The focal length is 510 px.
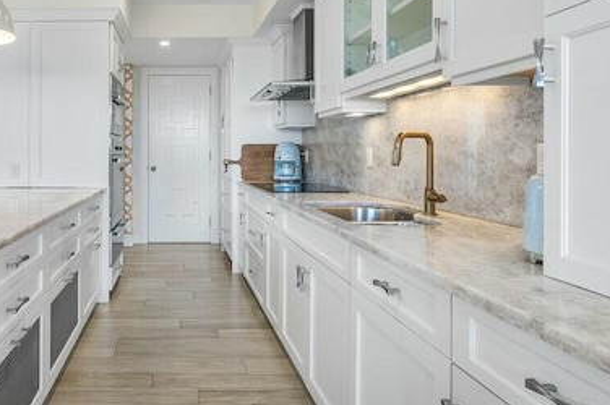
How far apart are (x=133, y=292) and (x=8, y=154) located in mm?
1463

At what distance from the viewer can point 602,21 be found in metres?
0.93

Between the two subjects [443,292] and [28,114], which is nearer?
[443,292]

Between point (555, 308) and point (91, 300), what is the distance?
313 centimetres

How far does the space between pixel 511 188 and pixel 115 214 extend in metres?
3.28

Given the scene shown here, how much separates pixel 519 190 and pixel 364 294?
0.63 metres

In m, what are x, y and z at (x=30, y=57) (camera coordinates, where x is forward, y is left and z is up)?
(3.66, 2.13, 1.12)

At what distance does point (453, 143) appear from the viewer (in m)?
2.19

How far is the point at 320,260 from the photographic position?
216cm

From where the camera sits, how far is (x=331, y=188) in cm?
375

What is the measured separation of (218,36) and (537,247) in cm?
405

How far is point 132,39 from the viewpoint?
4.67 metres

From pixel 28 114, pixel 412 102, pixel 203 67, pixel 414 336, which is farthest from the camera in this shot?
pixel 203 67

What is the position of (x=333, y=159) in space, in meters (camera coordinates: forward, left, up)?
(3.87, -0.20, 0.33)

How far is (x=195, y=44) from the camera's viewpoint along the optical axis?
495 cm

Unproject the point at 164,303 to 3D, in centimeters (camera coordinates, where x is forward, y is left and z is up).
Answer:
(384, 107, -76)

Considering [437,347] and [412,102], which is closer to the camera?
[437,347]

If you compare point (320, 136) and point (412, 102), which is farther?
point (320, 136)

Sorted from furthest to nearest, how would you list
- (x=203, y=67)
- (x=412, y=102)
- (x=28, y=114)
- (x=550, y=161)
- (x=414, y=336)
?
(x=203, y=67)
(x=28, y=114)
(x=412, y=102)
(x=414, y=336)
(x=550, y=161)

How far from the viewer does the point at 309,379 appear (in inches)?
93.8

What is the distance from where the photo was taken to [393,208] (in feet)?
8.24

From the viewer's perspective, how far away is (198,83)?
20.3 ft

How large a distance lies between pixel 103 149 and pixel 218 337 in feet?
5.63
